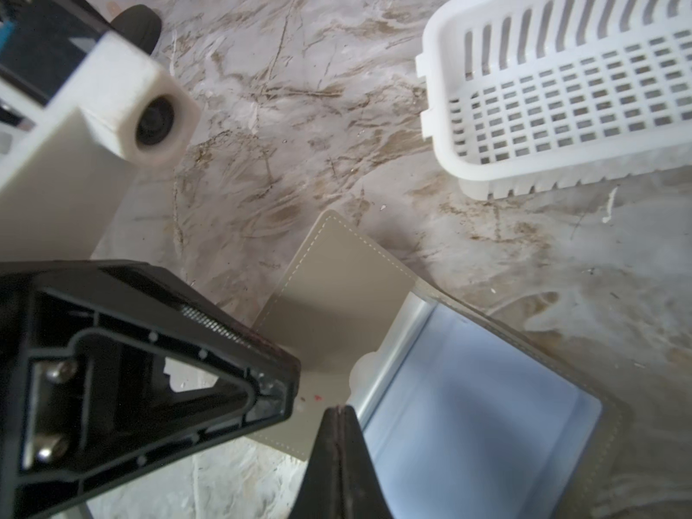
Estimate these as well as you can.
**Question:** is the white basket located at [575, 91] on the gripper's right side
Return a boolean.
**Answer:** true

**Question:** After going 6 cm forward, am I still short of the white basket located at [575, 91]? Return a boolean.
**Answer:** true

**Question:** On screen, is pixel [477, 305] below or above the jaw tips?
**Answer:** above

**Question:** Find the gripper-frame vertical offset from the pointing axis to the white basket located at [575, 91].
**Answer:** up 9.3 cm

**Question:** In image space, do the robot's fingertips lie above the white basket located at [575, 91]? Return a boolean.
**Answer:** false

